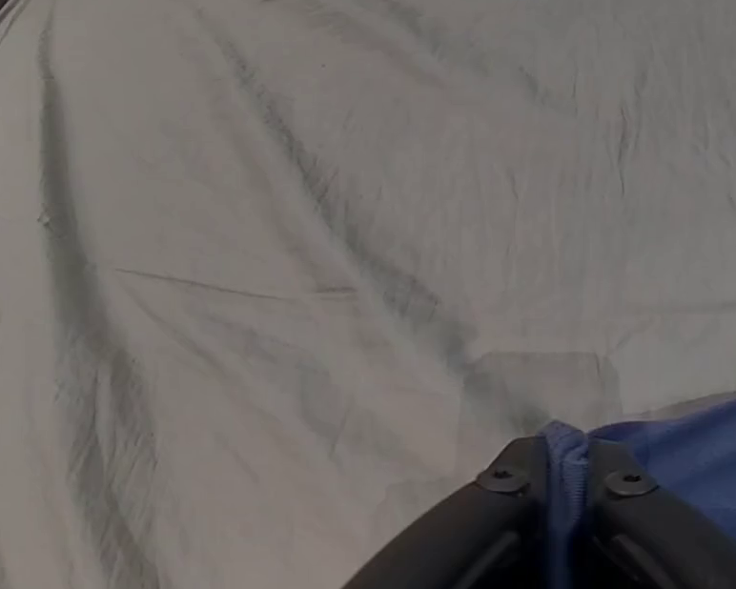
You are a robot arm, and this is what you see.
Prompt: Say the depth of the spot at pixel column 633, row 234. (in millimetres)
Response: Approx. 173 mm

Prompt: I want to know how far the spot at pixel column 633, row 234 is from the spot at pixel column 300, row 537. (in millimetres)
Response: Approx. 153 mm

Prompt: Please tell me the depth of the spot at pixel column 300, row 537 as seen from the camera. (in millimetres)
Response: Approx. 170 mm

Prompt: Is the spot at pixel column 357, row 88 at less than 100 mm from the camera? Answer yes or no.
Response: No

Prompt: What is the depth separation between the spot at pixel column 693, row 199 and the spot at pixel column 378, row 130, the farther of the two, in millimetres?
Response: Approx. 73 mm

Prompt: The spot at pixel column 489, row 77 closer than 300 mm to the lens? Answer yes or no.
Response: Yes

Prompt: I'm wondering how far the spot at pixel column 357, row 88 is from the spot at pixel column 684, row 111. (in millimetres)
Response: Approx. 160 mm

